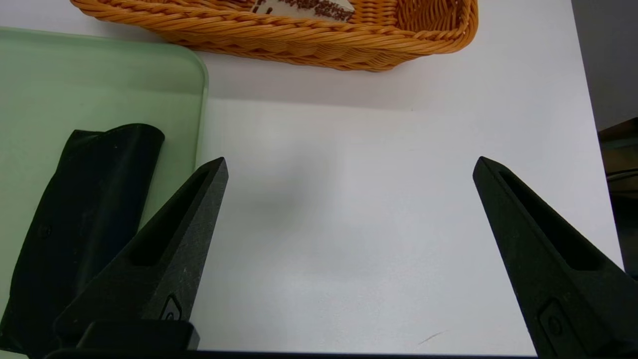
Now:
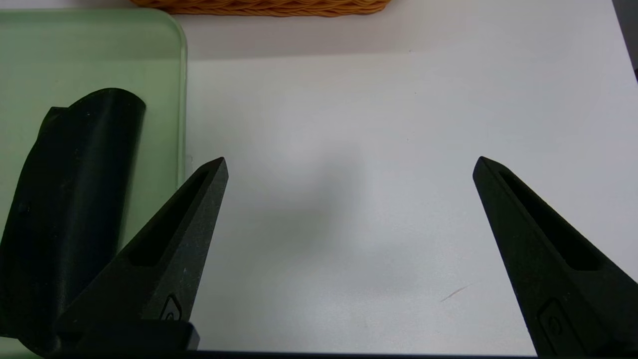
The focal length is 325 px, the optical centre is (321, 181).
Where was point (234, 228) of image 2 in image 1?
[237, 262]
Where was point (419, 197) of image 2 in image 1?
[408, 247]
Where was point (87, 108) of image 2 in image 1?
[114, 141]
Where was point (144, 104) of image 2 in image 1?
[164, 136]
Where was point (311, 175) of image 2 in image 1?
[312, 218]
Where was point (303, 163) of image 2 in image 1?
[306, 206]
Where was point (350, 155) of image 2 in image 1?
[350, 202]
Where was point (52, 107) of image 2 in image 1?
[75, 130]
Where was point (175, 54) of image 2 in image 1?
[197, 90]
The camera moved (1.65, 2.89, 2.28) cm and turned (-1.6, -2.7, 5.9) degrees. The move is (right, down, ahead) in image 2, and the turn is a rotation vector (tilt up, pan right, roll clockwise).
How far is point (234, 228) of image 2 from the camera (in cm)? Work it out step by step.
Match in image 1: (237, 262)
Lens distortion: small
Corrected for the turn = (237, 262) rotated by (1.6, 2.7, -5.9) degrees = (262, 259)
Parallax in y = 259 - 228 = 31 px
Pixels from centre = 259 - 181 = 78 px
Depth = (focal length * move down - pixels from centre * move ahead) / parallax = (325 * 2.89 - 78 * 2.28) / 31 = (939.25 - 177.84) / 31 = 761.41 / 31 = 24.6 cm
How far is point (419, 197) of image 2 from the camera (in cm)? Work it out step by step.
Match in image 1: (408, 247)
Lens distortion: small
Corrected for the turn = (408, 247) rotated by (1.6, 2.7, -5.9) degrees = (430, 228)
Parallax in y = 228 - 197 = 31 px
Pixels from centre = 228 - 181 = 47 px
Depth = (focal length * move down - pixels from centre * move ahead) / parallax = (325 * 2.89 - 47 * 2.28) / 31 = (939.25 - 107.16) / 31 = 832.09 / 31 = 26.8 cm
